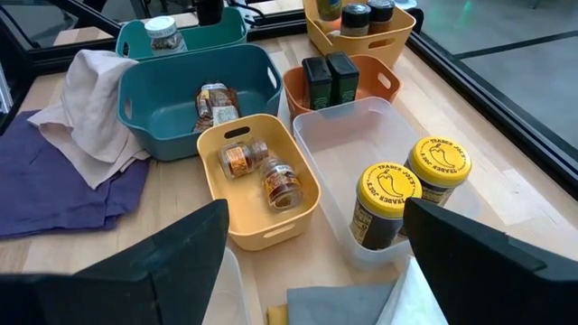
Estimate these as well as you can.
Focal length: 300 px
Suppose the picture is shown in a mirror. Does the white-capped jar at x=167, y=41 then appear on the right? -> Yes
Turn the image upside down: which of the small brown-filled jar at x=241, y=154 or the black cap at x=359, y=19 would now appear lower? -> The black cap
